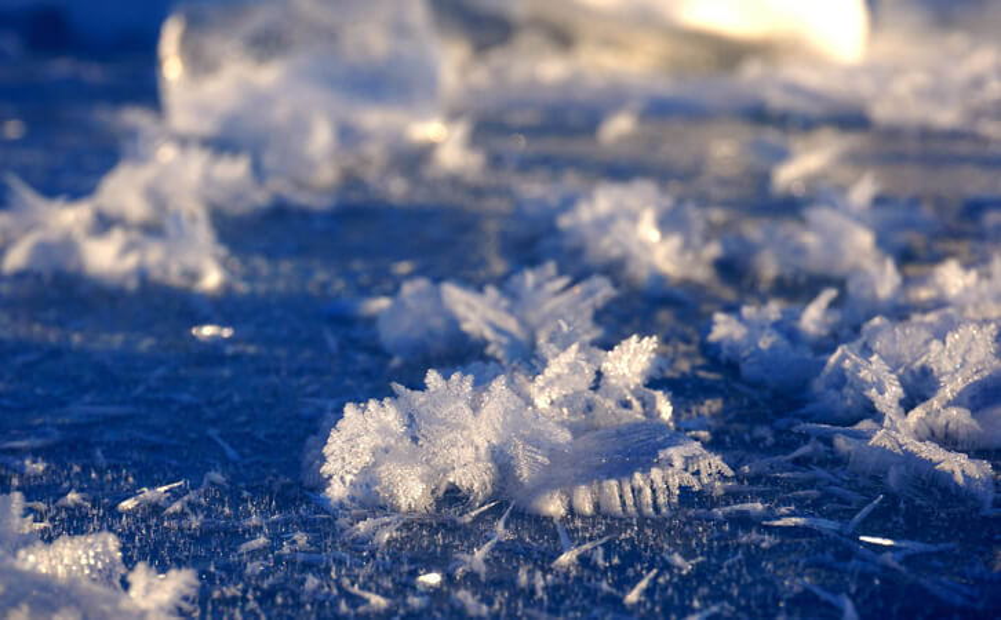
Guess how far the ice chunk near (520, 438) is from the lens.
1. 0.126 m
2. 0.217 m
2
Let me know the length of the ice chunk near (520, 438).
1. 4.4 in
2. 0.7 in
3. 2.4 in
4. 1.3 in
3
